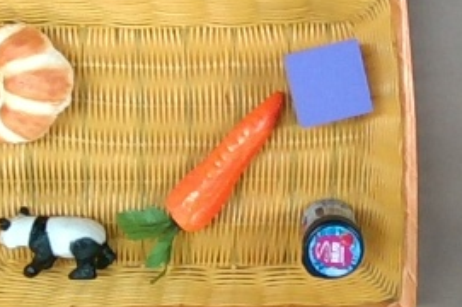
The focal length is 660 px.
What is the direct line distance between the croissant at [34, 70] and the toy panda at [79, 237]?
Roughly 143 mm.
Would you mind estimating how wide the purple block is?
Roughly 61 mm.
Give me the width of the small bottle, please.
Roughly 46 mm.
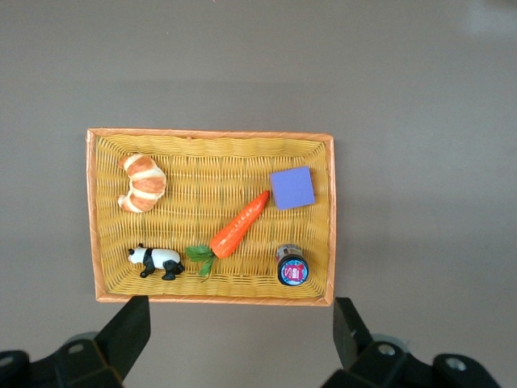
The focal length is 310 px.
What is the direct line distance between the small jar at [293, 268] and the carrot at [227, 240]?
Roughly 122 mm.
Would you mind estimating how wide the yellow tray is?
Roughly 277 mm.
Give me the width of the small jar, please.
Roughly 44 mm.
